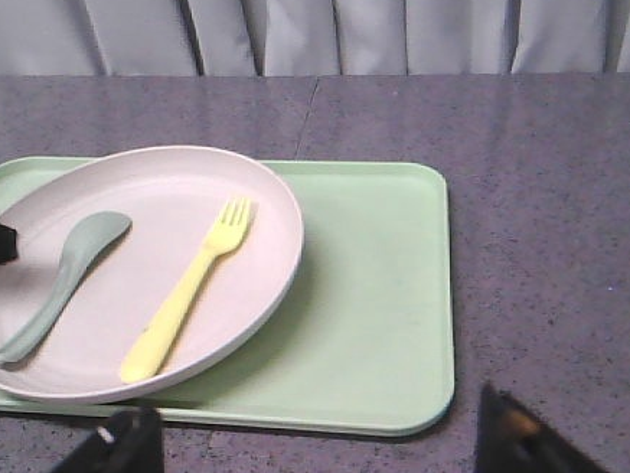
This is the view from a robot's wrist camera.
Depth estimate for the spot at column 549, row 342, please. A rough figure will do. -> 16 in
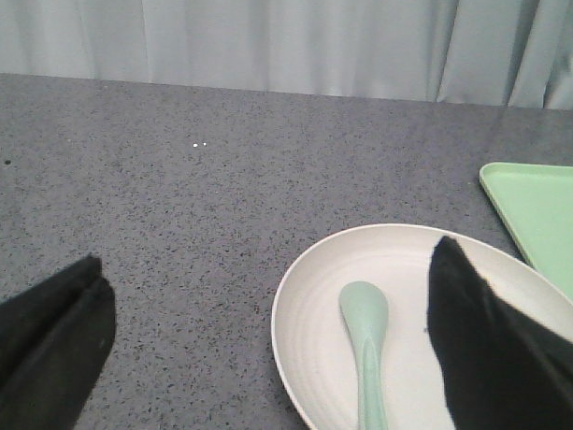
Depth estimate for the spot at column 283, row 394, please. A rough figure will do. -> 12 in
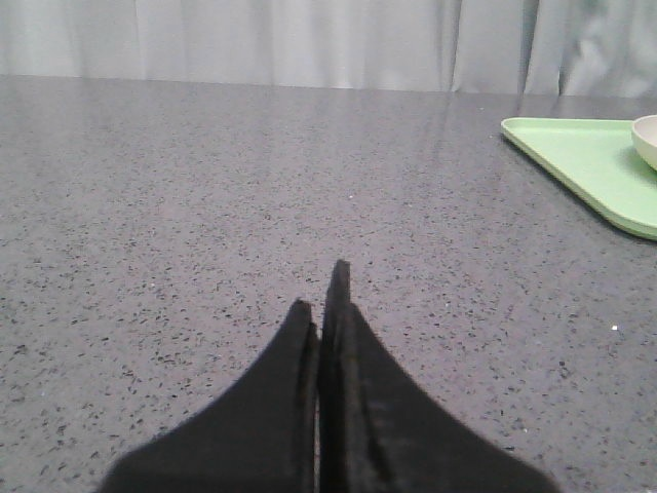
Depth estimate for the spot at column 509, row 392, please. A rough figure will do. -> 8 in
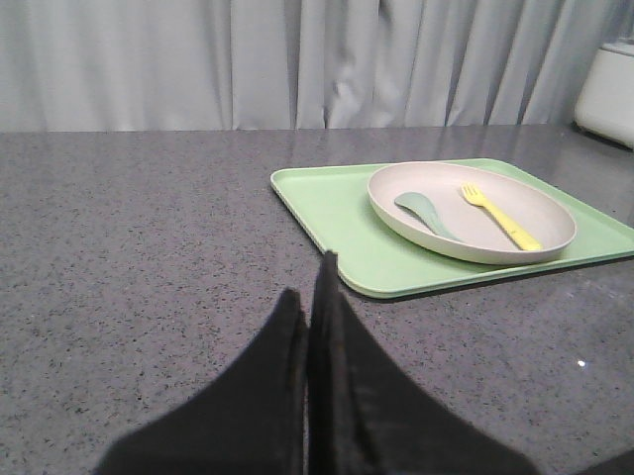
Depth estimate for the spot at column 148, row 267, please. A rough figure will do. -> 16 in
